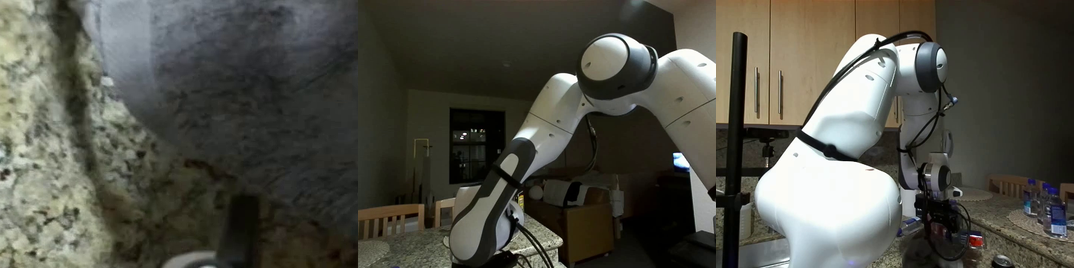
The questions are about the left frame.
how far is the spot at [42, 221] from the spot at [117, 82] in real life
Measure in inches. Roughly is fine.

4

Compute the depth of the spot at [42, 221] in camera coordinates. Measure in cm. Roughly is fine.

29

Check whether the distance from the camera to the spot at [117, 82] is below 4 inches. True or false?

false

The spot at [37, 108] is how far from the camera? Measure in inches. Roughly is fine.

11

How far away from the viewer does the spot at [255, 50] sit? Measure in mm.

185

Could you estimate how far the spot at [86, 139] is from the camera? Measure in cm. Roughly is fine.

27

